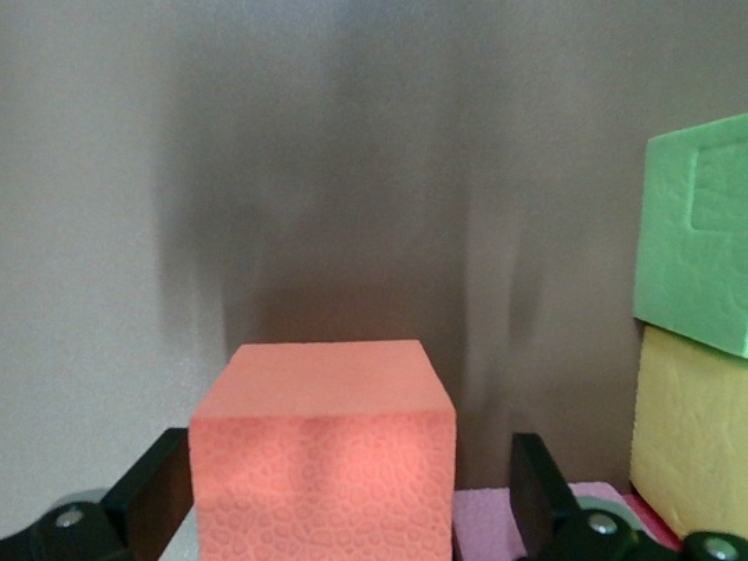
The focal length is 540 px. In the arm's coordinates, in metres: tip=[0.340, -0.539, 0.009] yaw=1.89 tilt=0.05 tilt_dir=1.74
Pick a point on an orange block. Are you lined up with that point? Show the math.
Orange block: pixel (323, 442)
Going straight down, the gripper lands at: (354, 461)
Error right in the image ≈ -0.006 m
Error up in the image ≈ 0.026 m
Image right, in the arm's axes = (cos(yaw), sin(yaw)) = (cos(1.89), sin(1.89)) = (-0.314, 0.949)
Image up, in the arm's axes = (-sin(yaw), cos(yaw)) = (-0.949, -0.314)
Move = error right × image right + error up × image up = -0.006 × (-0.314, 0.949) + 0.026 × (-0.949, -0.314) = (-0.023, -0.014) m
Goal = tip + move = (0.340, -0.539) + (-0.023, -0.014) = (0.317, -0.553) m
Distance to move = √((-0.023)² + (-0.014)²) = 0.027 m
Lined up (within 0.02 m)? 0.027 ≥ 0.02, so no
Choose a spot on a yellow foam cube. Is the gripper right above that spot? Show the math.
Yellow foam cube: pixel (730, 432)
Going straight down, the gripper lands at: (354, 461)
Error right in the image ≈ 0.098 m
Error up in the image ≈ 0.017 m
Image right, in the arm's axes = (cos(yaw), sin(yaw)) = (cos(1.89), sin(1.89)) = (-0.314, 0.949)
Image up, in the arm's axes = (-sin(yaw), cos(yaw)) = (-0.949, -0.314)
Move = error right × image right + error up × image up = 0.098 × (-0.314, 0.949) + 0.017 × (-0.949, -0.314) = (-0.047, 0.088) m
Goal = tip + move = (0.340, -0.539) + (-0.047, 0.088) = (0.293, -0.451) m
Distance to move = √((-0.047)² + 0.088²) = 0.100 m
Lined up (within 0.02 m)? 0.100 ≥ 0.02, so no
